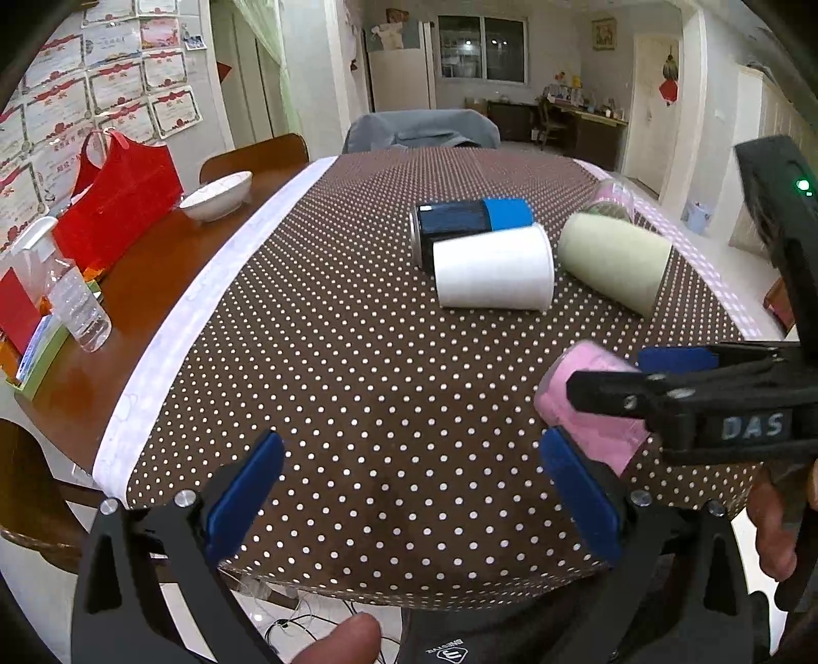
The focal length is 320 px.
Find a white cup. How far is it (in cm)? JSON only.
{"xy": [501, 268], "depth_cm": 20.9}
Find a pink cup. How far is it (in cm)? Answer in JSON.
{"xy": [612, 441], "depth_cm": 12.1}
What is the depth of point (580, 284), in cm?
27.2
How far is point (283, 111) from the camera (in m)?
1.731
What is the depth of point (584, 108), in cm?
292.1
